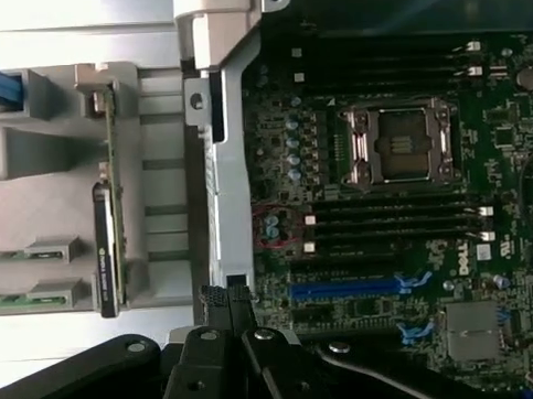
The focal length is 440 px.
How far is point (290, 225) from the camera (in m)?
0.360
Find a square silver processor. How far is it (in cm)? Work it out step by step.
Pixel: (401, 140)
Edges: (351, 147), (451, 141)
Apparent size = √((451 - 351)² + (147 - 141)²) = 100 px
True size ≈ 8.5 cm
Depth = focal length · true size / apparent size = 440 · 8.5 / 100 = 37.4 cm
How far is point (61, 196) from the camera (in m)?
0.365
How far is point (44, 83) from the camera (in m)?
0.363
